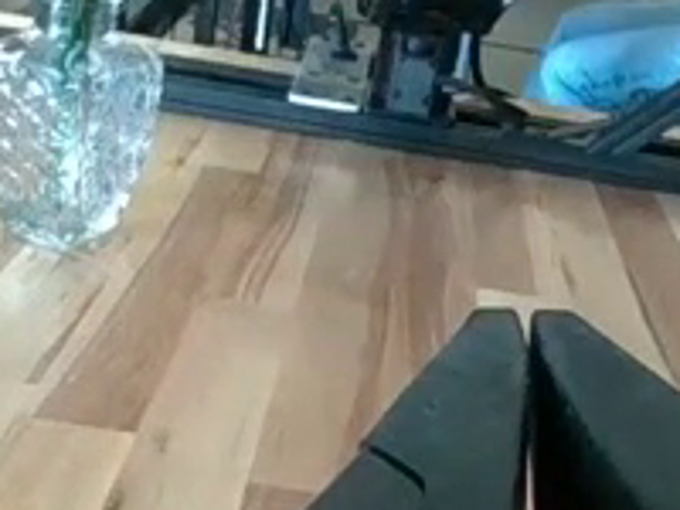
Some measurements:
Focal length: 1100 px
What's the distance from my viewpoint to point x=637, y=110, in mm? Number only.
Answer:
742
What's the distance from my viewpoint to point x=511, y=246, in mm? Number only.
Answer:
625
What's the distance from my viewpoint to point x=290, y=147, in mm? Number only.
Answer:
726
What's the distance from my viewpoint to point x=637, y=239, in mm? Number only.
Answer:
656
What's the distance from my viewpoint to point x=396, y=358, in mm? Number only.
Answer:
489
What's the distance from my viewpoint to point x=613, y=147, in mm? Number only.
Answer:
747
